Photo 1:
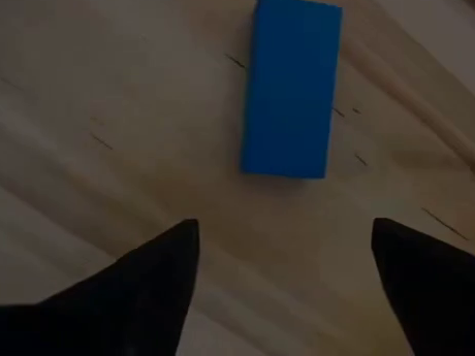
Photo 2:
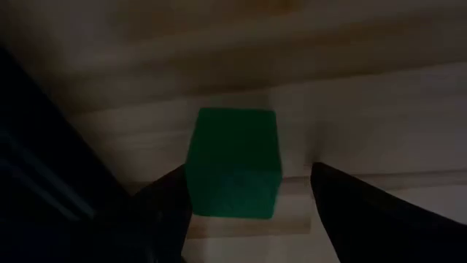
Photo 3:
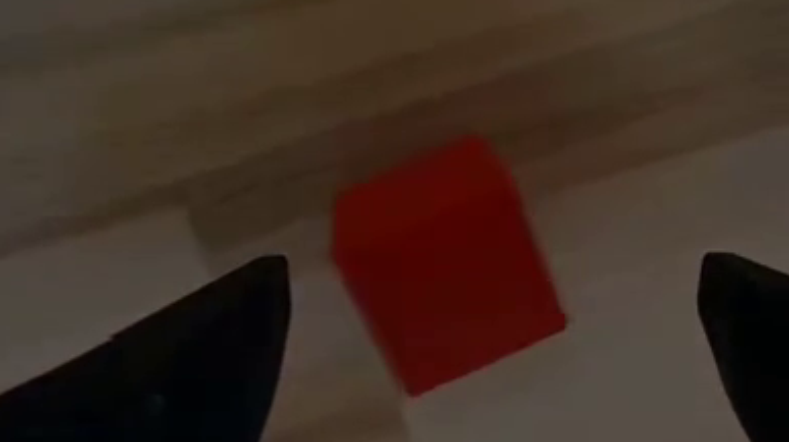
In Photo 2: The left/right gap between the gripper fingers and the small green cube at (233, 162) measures 0.010 m left.
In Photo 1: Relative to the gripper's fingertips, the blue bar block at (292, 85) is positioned 0.001 m right, 0.045 m up and 0.015 m forward.
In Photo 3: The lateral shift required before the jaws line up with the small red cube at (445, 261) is 0.009 m left.
